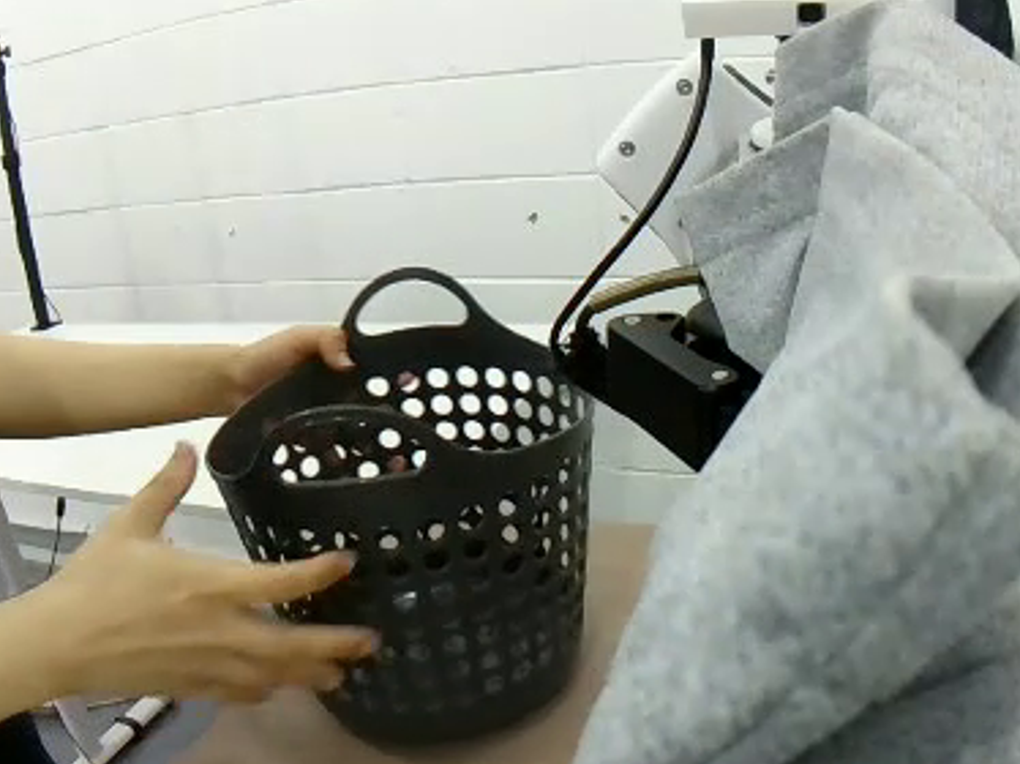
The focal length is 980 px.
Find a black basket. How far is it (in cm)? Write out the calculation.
Pixel: (334, 448)
Opposite edges: (346, 333), (537, 708)
Size in pixels = √((537 − 346)² + (708 − 333)²) = 421 px
Physical size ≈ 29.7 cm
Depth = focal length × physical size / size in pixels = 980 × 29.7 / 421 = 69.1 cm
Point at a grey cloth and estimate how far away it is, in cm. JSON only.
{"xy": [915, 557], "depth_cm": 7.2}
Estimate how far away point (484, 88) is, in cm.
172.0
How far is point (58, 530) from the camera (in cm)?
238.9
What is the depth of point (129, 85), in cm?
196.1
